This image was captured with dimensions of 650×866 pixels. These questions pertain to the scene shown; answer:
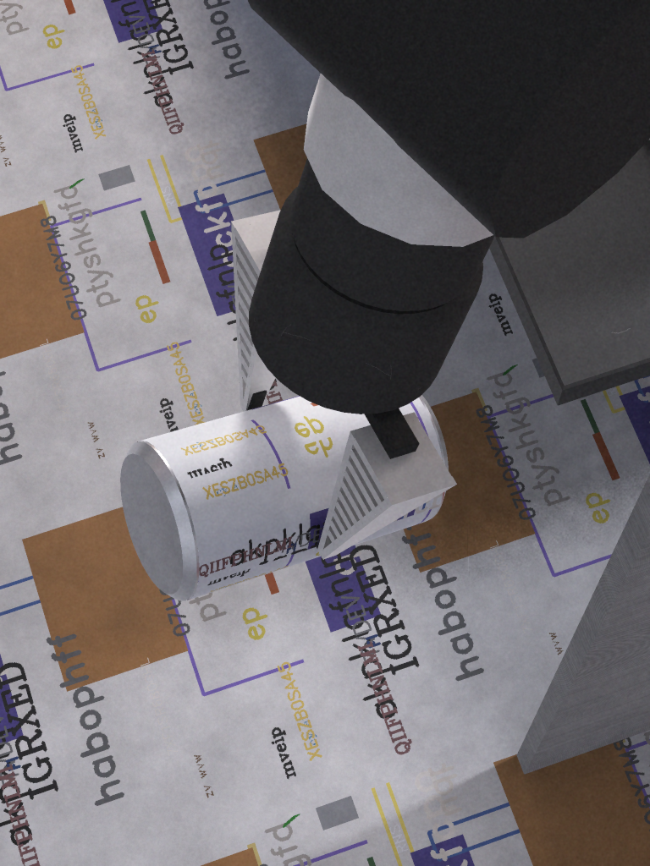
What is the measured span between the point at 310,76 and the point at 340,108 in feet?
4.97

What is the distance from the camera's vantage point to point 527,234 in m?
0.51

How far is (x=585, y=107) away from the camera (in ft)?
1.51

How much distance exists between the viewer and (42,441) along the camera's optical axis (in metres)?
1.82

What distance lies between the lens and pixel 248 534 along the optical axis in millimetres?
664

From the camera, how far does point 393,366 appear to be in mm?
582

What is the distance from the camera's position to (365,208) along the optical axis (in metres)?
0.52

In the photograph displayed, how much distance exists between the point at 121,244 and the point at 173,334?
12.6 cm

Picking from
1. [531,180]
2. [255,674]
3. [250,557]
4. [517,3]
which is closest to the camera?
[517,3]

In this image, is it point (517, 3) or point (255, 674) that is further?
point (255, 674)

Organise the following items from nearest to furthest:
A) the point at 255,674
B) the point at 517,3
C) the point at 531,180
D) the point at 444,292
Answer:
the point at 517,3 → the point at 531,180 → the point at 444,292 → the point at 255,674

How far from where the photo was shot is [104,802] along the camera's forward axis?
1677 millimetres

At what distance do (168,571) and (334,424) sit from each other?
88mm

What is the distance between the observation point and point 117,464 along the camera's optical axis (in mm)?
1810

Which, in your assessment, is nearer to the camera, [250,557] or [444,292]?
[444,292]

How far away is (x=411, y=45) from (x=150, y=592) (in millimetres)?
1343

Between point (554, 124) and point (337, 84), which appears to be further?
point (337, 84)

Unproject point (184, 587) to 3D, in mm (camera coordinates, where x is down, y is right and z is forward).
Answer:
(60, -55, 668)

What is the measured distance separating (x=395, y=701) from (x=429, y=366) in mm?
1155

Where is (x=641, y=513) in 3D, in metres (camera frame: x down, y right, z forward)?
(0.047, 0.185, 1.006)

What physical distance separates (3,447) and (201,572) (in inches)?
47.01

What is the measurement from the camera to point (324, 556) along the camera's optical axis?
2.240ft

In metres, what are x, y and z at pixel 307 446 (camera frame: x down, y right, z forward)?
(0.005, -0.007, 0.678)
